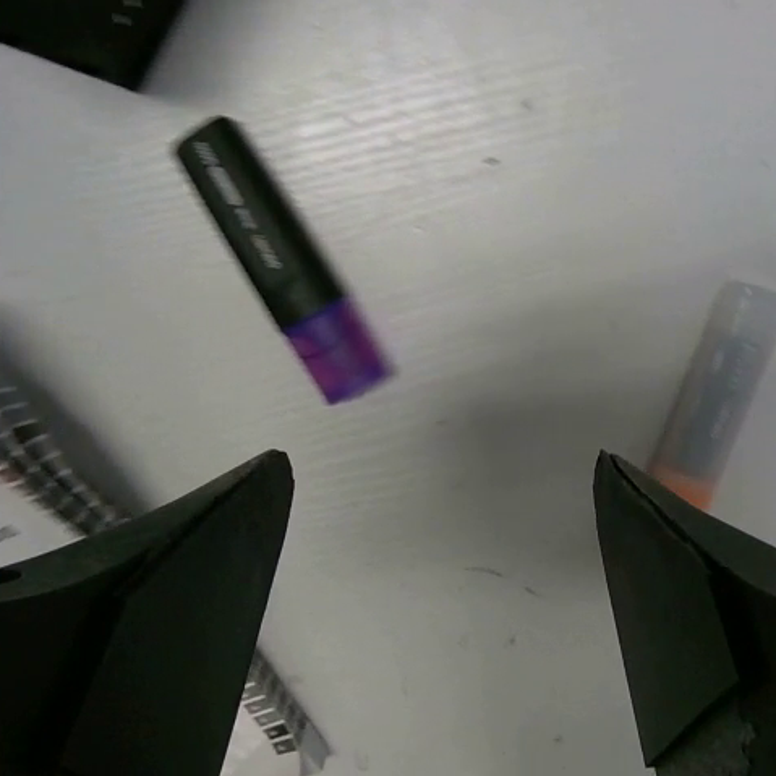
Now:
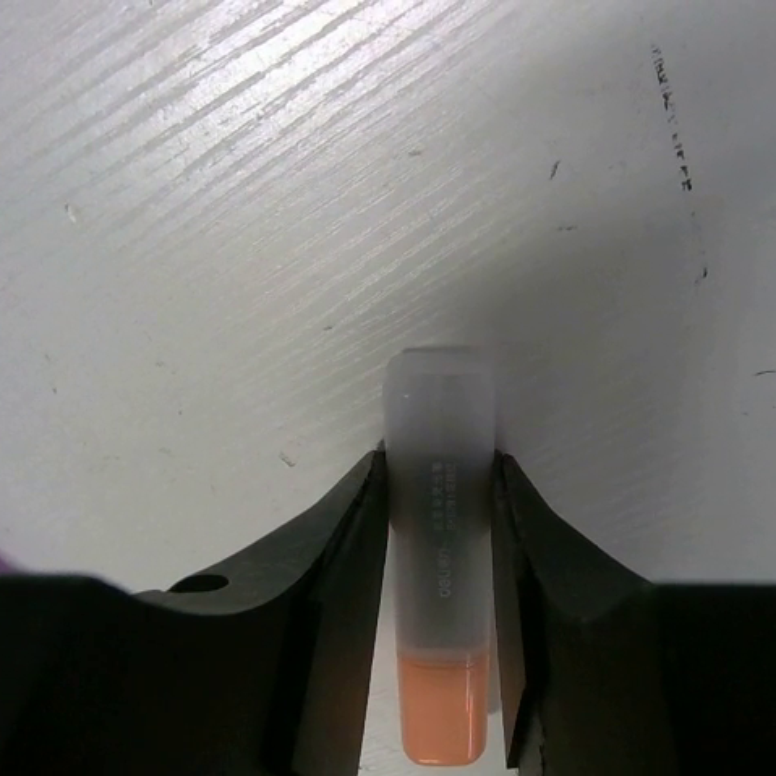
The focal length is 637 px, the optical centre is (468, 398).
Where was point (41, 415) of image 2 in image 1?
[475, 253]
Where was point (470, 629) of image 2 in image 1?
[703, 460]
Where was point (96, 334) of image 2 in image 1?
[541, 212]
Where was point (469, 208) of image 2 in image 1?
out of view
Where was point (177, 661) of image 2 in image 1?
on the gripper
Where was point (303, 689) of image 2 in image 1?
on the gripper
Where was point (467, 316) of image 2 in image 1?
[758, 262]
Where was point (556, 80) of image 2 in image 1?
out of view
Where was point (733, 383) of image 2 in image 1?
out of view
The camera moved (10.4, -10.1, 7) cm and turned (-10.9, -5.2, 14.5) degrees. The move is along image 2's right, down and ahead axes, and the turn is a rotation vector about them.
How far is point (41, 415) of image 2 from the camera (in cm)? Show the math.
Match in image 1: (475, 253)
Lens distortion: small
Corrected for the turn = (475, 253) rotated by (10.9, 5.2, -14.5) degrees = (480, 114)
Shift in x = 480 − 41 = 439 px
Pixels from centre = 480 − 468 = 12 px
Depth = (focal length × move right − pixels from centre × move ahead) ÷ shift = (637 × 10.4 − 12 × 7) ÷ 439 = (6624.8 − 84) ÷ 439 = 6540.8 ÷ 439 = 14.9 cm
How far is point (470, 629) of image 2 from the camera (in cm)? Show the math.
Match in image 1: (703, 460)
Lens distortion: small
Corrected for the turn = (703, 460) rotated by (10.9, 5.2, -14.5) degrees = (766, 268)
Shift in y = 268 − 629 = -361 px
Pixels from centre = 268 − 398 = -130 px
Depth = (focal length × move down − pixels from centre × move ahead) ÷ shift = (637 × (-10.1) − (-130) × 7) ÷ (-361) = (-6433.7 − (-910)) ÷ (-361) = -5523.7 ÷ (-361) = 15.3 cm
